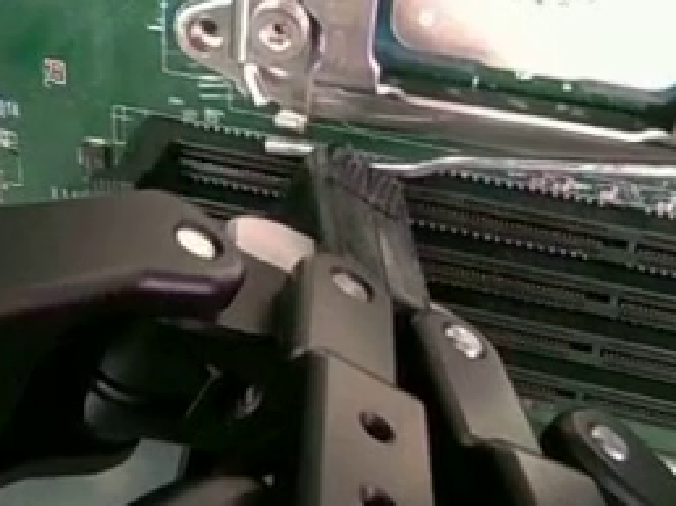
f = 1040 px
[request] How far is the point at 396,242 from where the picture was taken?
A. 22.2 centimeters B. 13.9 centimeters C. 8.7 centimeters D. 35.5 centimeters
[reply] B
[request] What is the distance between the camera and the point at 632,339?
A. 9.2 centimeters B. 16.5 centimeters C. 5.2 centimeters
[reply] B
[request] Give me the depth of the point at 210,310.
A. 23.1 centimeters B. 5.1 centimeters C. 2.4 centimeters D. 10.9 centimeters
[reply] D
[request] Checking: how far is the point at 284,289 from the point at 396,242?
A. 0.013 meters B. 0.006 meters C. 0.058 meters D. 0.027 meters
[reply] D
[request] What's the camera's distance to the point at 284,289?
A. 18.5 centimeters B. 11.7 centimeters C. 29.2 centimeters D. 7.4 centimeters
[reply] B
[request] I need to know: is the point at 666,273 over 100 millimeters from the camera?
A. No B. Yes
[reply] B
